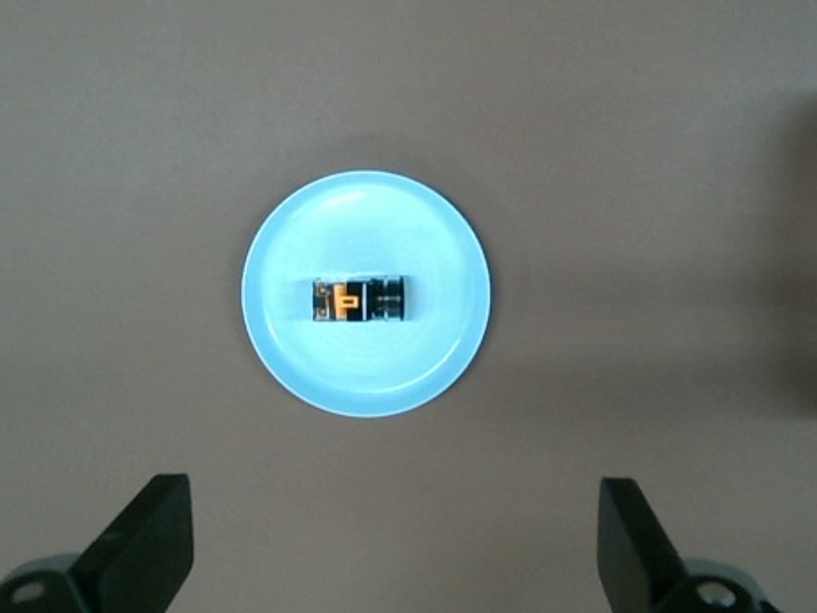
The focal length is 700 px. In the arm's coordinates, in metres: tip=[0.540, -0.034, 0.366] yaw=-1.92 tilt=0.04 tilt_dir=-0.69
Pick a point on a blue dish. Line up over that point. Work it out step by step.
Blue dish: at (292, 356)
Spot straight below the gripper: (419, 313)
Gap right in the image ~ -0.099 m
Gap up in the image ~ -0.032 m
Image right, in the arm's axes = (cos(yaw), sin(yaw)) = (cos(-1.92), sin(-1.92)) = (-0.342, -0.940)
Image up, in the arm's axes = (-sin(yaw), cos(yaw)) = (0.940, -0.342)
Move = gap right * image right + gap up * image up = -0.099 * (-0.342, -0.940) + (-0.032) * (0.940, -0.342) = (0.004, 0.104) m
Goal = tip + move = (0.540, -0.034) + (0.004, 0.104) = (0.544, 0.070) m
Length of the move = sqrt(0.004**2 + 0.104**2) = 0.104 m
Lined up before moving (within 0.02 m)? 0.104 >= 0.02, so no
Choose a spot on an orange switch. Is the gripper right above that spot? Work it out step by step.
Orange switch: at (358, 297)
Spot straight below the gripper: (419, 313)
Gap right in the image ~ -0.043 m
Gap up in the image ~ 0.016 m
Image right, in the arm's axes = (cos(yaw), sin(yaw)) = (cos(-1.92), sin(-1.92)) = (-0.342, -0.940)
Image up, in the arm's axes = (-sin(yaw), cos(yaw)) = (0.940, -0.342)
Move = gap right * image right + gap up * image up = -0.043 * (-0.342, -0.940) + 0.016 * (0.940, -0.342) = (0.030, 0.035) m
Goal = tip + move = (0.540, -0.034) + (0.030, 0.035) = (0.570, 0.001) m
Length of the move = sqrt(0.030**2 + 0.035**2) = 0.046 m
Lined up (within 0.02 m)? 0.046 >= 0.02, so no
